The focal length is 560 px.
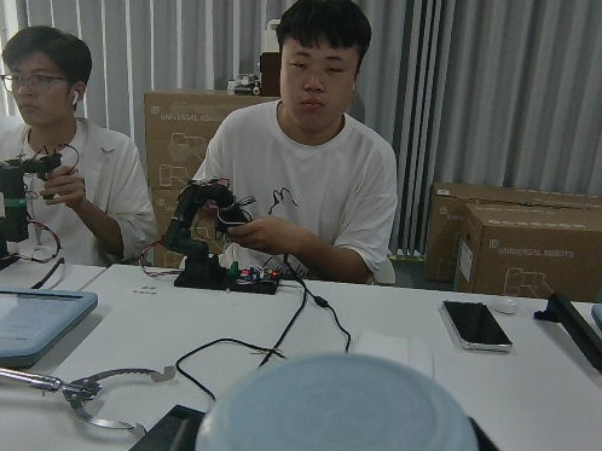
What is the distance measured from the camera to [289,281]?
1112 mm

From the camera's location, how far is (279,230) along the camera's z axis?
1267mm

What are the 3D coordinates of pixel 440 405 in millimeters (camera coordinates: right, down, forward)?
(31, 39, 123)

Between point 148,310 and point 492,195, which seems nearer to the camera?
point 148,310

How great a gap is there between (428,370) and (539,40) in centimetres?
272.8

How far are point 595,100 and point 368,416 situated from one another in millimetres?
3394

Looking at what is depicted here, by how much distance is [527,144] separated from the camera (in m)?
3.16

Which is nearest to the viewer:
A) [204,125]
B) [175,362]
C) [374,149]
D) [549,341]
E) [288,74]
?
[175,362]

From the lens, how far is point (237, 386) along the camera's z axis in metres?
0.13

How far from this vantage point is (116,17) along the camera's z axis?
10.378 feet

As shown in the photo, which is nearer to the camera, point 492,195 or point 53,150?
point 53,150

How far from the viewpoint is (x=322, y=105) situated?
122.5 cm

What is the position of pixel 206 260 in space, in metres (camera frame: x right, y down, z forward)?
(-0.183, 0.068, 1.077)

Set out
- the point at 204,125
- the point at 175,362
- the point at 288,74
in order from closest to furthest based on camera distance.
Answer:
1. the point at 175,362
2. the point at 288,74
3. the point at 204,125

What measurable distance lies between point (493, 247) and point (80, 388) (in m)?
2.14

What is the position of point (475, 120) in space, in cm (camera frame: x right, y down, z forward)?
(96.9, -58.4, 317.0)

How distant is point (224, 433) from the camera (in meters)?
0.11

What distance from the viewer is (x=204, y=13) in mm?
3104

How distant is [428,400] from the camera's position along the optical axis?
12.5cm

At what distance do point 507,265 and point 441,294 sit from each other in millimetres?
1580

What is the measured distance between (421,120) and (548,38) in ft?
2.49

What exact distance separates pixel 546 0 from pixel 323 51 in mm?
2337

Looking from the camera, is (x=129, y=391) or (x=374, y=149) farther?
(x=374, y=149)
